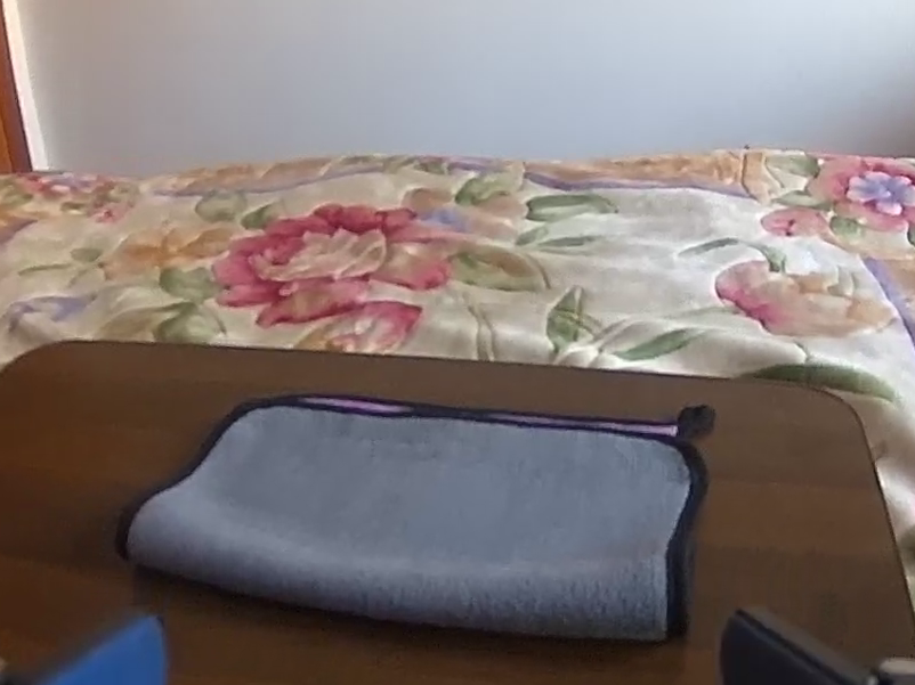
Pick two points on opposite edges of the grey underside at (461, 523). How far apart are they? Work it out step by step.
True size ≈ 27.9 cm
Endpoints: (150, 499), (670, 540)
Apparent size = √((670 - 150)² + (540 - 499)²) = 522 px
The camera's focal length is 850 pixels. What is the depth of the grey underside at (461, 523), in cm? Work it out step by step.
Distance = focal length · true size / apparent size = 850 · 27.9 / 522 = 45.4 cm
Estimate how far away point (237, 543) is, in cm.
42.3
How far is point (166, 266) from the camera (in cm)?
87.0
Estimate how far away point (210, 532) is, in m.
0.428
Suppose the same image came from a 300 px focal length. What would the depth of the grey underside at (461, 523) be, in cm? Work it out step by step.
Distance = focal length · true size / apparent size = 300 · 27.9 / 522 = 16.0 cm
